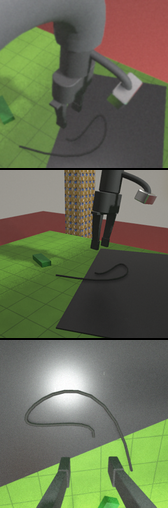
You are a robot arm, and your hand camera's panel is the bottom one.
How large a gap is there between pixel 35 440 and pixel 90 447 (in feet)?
0.30

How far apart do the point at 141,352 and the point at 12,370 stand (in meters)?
0.17

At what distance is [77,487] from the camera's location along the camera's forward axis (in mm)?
260

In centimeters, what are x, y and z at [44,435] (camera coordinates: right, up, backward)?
(-6.2, -1.8, -20.8)

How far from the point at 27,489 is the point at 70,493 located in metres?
0.08

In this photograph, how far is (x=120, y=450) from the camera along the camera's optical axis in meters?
0.24

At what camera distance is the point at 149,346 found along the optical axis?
0.607ft

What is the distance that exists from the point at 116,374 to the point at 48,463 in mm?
178

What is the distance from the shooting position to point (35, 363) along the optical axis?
6.75 inches

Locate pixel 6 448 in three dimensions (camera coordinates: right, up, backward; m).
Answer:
(-0.120, -0.038, -0.207)

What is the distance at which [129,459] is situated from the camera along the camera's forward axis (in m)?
0.24

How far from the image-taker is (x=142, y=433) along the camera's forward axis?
0.24m

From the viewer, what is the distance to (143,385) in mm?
204

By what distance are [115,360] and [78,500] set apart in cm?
26.3

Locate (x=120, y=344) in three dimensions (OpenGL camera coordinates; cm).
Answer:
(4.8, 10.4, -17.9)

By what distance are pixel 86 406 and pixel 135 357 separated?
9.5cm

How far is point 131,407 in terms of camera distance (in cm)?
21.3

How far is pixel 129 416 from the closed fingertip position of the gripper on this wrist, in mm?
111

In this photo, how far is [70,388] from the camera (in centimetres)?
18.9
